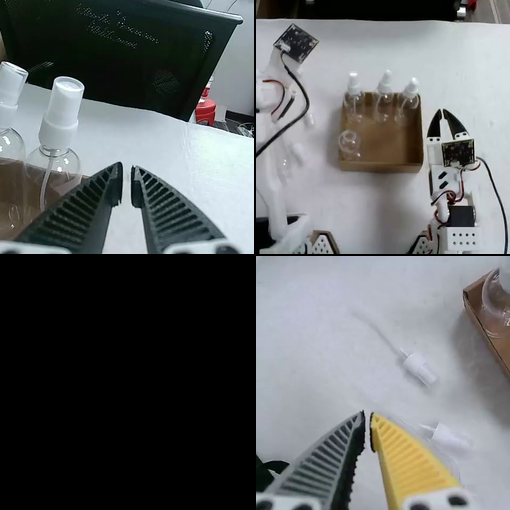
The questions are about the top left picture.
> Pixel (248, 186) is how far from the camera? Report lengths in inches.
14.7 inches
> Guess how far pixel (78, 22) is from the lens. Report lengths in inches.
21.1 inches
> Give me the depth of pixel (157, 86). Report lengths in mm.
601 millimetres
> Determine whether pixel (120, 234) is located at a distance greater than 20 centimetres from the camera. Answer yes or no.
yes
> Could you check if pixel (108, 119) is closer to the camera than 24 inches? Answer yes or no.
yes
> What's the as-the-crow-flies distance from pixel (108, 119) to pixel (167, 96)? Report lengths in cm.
21.1 centimetres
